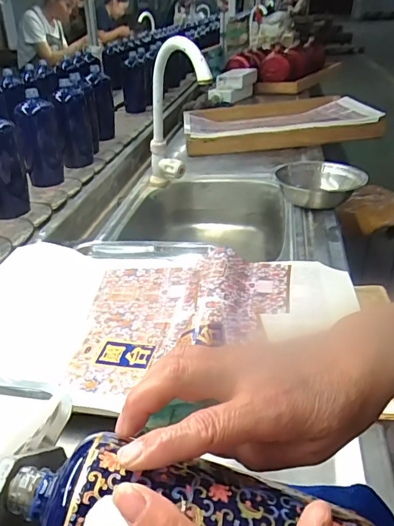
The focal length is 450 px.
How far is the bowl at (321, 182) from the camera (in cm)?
81.8
